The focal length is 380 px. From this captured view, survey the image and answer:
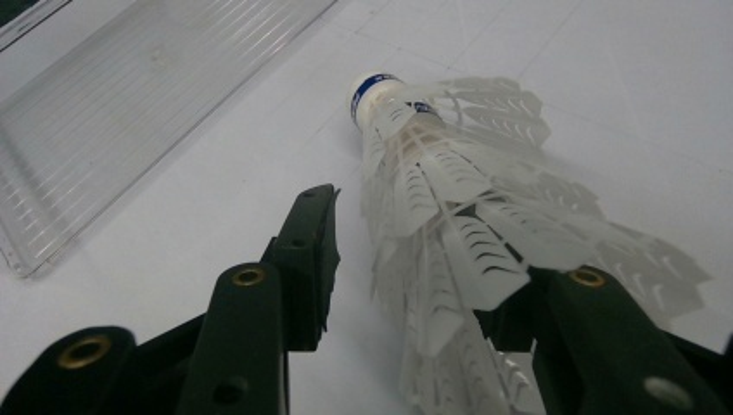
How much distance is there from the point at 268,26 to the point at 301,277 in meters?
0.20

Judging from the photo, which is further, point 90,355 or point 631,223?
point 631,223

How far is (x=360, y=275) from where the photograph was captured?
0.451 feet

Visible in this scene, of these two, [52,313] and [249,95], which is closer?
[52,313]

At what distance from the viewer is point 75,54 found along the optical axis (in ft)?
0.86

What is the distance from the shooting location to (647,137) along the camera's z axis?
137 mm

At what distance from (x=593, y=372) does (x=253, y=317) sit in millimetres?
50

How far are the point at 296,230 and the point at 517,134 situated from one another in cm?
10.3

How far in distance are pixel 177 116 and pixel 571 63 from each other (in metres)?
0.20

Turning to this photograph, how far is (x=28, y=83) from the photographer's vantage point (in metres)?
0.26

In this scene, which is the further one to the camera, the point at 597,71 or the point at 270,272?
the point at 597,71

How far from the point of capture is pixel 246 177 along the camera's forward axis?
0.17 meters

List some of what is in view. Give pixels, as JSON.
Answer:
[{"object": "shuttlecock", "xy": [450, 215]}]

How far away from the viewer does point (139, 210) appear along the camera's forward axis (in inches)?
7.02

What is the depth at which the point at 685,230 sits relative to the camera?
0.12 m

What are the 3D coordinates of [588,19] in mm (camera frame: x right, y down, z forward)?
(102, -86, 171)

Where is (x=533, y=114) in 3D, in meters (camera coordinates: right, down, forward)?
(0.067, -0.037, 0.150)

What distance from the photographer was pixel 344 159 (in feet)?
0.54
